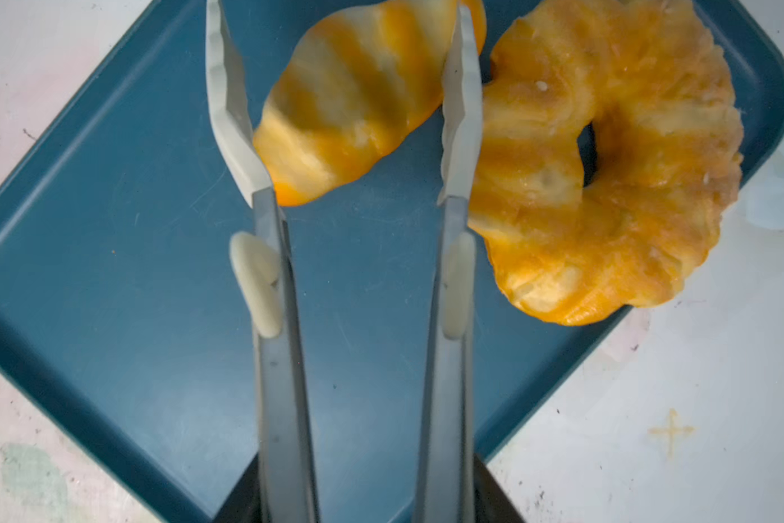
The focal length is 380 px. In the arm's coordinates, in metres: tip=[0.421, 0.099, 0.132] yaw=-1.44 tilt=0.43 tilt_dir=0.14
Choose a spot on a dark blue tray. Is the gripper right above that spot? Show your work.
Dark blue tray: at (94, 298)
Where the gripper would land: (356, 341)
Error right in the image ≈ -0.139 m
Error up in the image ≈ 0.022 m
Image right, in the arm's axes = (cos(yaw), sin(yaw)) = (cos(-1.44), sin(-1.44)) = (0.130, -0.991)
Image up, in the arm's axes = (-sin(yaw), cos(yaw)) = (0.991, 0.130)
Move = error right * image right + error up * image up = -0.139 * (0.130, -0.991) + 0.022 * (0.991, 0.130) = (0.004, 0.141) m
New position = tip + move = (0.421, 0.099) + (0.004, 0.141) = (0.425, 0.240) m
Length of the move = sqrt(0.004^2 + 0.141^2) = 0.141 m
Lined up (within 0.02 m)? 0.141 >= 0.02, so no
